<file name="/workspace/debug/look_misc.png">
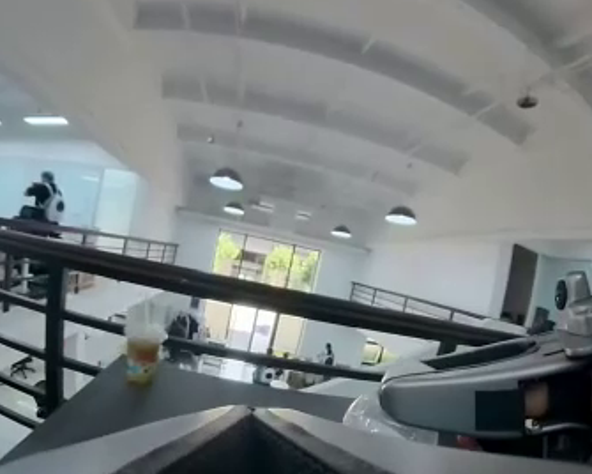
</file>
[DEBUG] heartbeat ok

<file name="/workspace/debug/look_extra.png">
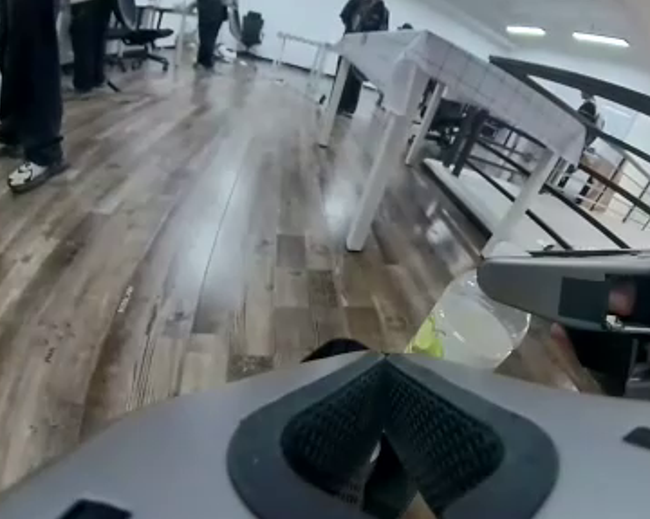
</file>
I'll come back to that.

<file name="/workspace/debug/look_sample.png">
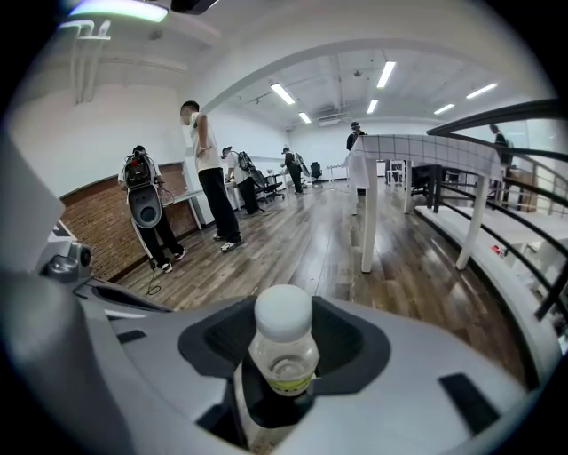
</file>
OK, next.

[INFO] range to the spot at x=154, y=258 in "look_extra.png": 0.78 metres
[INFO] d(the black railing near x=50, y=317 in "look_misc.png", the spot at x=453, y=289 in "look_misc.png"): 5.66 metres
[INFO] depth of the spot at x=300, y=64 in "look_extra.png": 5.37 metres
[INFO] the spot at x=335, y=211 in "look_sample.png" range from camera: 1.95 metres
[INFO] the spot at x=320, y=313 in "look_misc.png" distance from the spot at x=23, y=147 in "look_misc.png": 6.73 metres
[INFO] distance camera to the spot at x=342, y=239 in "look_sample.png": 1.18 metres
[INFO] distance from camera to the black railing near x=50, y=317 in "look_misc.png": 0.63 metres
